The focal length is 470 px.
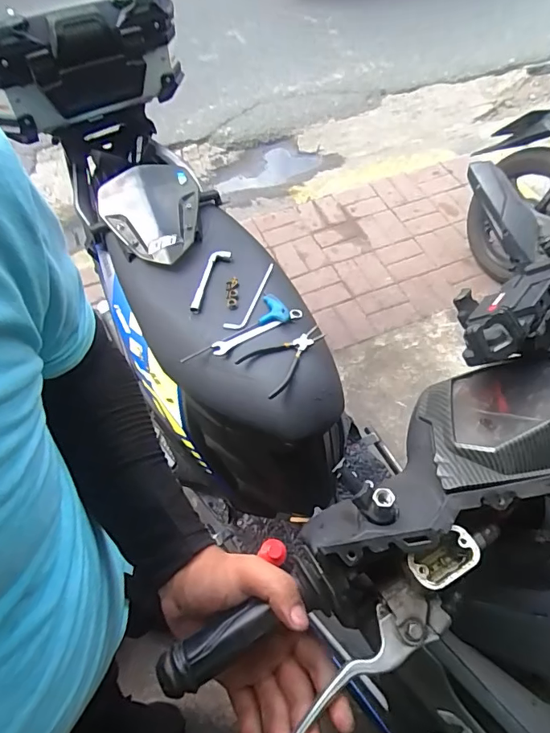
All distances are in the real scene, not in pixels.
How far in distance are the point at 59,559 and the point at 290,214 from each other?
2070mm

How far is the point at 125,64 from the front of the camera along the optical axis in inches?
37.70

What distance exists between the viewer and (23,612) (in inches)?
11.33

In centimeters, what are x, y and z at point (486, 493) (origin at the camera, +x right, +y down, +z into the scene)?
(15.6, 9.3, 34.4)

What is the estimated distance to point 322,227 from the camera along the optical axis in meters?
2.172

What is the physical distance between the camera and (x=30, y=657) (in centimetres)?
29.7

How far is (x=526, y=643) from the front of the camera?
0.438 metres

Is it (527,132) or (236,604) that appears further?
(527,132)

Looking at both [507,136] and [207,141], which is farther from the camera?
[207,141]

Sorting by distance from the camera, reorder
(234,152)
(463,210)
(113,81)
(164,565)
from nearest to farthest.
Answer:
(164,565) → (113,81) → (463,210) → (234,152)

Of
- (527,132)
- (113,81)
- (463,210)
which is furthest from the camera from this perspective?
(463,210)

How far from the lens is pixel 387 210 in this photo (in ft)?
7.242

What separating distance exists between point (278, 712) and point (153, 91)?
116.9 cm

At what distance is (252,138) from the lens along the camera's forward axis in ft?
8.475

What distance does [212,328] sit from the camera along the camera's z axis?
2.759 ft

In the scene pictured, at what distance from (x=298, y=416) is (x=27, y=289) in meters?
0.571

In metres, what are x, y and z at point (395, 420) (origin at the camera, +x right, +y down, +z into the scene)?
(0.412, 0.186, 1.598)

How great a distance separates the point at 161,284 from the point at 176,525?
0.637 metres

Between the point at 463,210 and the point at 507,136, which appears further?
the point at 463,210

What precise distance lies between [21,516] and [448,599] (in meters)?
0.299

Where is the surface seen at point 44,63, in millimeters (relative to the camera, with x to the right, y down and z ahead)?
(-437, -575, 885)

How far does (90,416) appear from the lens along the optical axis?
0.400 meters

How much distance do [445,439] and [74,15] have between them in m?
1.011
